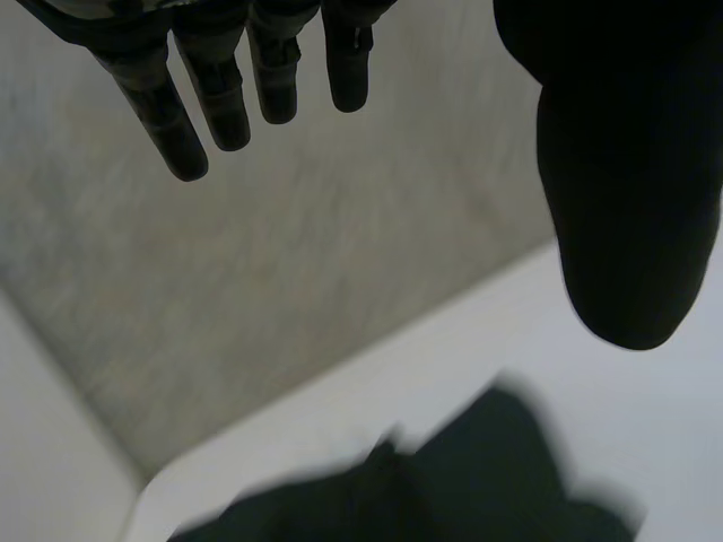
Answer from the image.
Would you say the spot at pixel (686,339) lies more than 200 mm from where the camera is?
Yes

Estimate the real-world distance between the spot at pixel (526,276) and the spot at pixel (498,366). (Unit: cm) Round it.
21 cm

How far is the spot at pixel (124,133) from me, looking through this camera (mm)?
522 mm

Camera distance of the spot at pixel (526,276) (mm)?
613 mm

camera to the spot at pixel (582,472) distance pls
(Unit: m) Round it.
0.29 m

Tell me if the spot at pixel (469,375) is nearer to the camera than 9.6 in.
No

